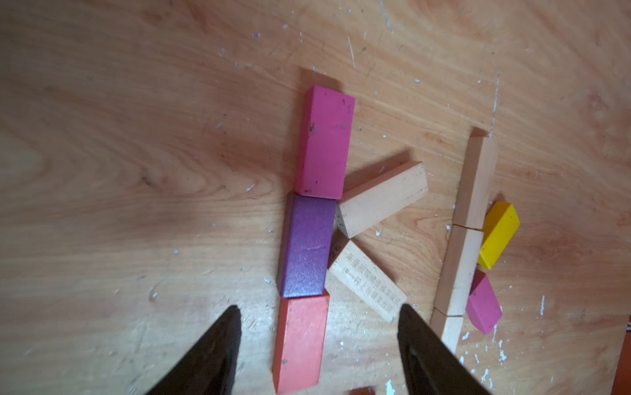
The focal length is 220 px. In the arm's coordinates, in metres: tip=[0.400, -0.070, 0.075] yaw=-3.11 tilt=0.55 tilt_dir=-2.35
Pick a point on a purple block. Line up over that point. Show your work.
Purple block: pixel (307, 246)
Where the gripper would land: (290, 272)
Error right in the image ≈ 0.011 m
Error up in the image ≈ 0.014 m
Image right, in the arm's axes = (cos(yaw), sin(yaw)) = (cos(-3.11), sin(-3.11)) = (-1.000, -0.032)
Image up, in the arm's axes = (-sin(yaw), cos(yaw)) = (0.032, -1.000)
Move = error right × image right + error up × image up = 0.011 × (-1.000, -0.032) + 0.014 × (0.032, -1.000) = (-0.011, -0.014) m
Goal = tip + move = (0.400, -0.070) + (-0.011, -0.014) = (0.389, -0.084) m
Distance to move = √((-0.011)² + (-0.014)²) = 0.018 m
Lined up already (within 0.02 m)? 0.018 < 0.02, so yes
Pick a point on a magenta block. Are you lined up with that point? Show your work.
Magenta block: pixel (324, 144)
Where the gripper would land: (290, 272)
Error right in the image ≈ 0.022 m
Error up in the image ≈ 0.073 m
Image right, in the arm's axes = (cos(yaw), sin(yaw)) = (cos(-3.11), sin(-3.11)) = (-1.000, -0.032)
Image up, in the arm's axes = (-sin(yaw), cos(yaw)) = (0.032, -1.000)
Move = error right × image right + error up × image up = 0.022 × (-1.000, -0.032) + 0.073 × (0.032, -1.000) = (-0.020, -0.074) m
Goal = tip + move = (0.400, -0.070) + (-0.020, -0.074) = (0.380, -0.144) m
Distance to move = √((-0.020)² + (-0.074)²) = 0.077 m
Lined up (within 0.02 m)? 0.077 ≥ 0.02, so no
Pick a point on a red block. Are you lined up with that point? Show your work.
Red block: pixel (301, 342)
Where the gripper would land: (290, 272)
Error right in the image ≈ 0.007 m
Error up in the image ≈ -0.046 m
Image right, in the arm's axes = (cos(yaw), sin(yaw)) = (cos(-3.11), sin(-3.11)) = (-1.000, -0.032)
Image up, in the arm's axes = (-sin(yaw), cos(yaw)) = (0.032, -1.000)
Move = error right × image right + error up × image up = 0.007 × (-1.000, -0.032) + (-0.046) × (0.032, -1.000) = (-0.008, 0.046) m
Goal = tip + move = (0.400, -0.070) + (-0.008, 0.046) = (0.392, -0.024) m
Distance to move = √((-0.008)² + 0.046²) = 0.047 m
Lined up (within 0.02 m)? 0.047 ≥ 0.02, so no
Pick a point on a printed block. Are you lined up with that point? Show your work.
Printed block: pixel (365, 280)
Where the gripper would land: (290, 272)
Error right in the image ≈ 0.055 m
Error up in the image ≈ -0.015 m
Image right, in the arm's axes = (cos(yaw), sin(yaw)) = (cos(-3.11), sin(-3.11)) = (-1.000, -0.032)
Image up, in the arm's axes = (-sin(yaw), cos(yaw)) = (0.032, -1.000)
Move = error right × image right + error up × image up = 0.055 × (-1.000, -0.032) + (-0.015) × (0.032, -1.000) = (-0.055, 0.013) m
Goal = tip + move = (0.400, -0.070) + (-0.055, 0.013) = (0.345, -0.057) m
Distance to move = √((-0.055)² + 0.013²) = 0.057 m
Lined up (within 0.02 m)? 0.057 ≥ 0.02, so no
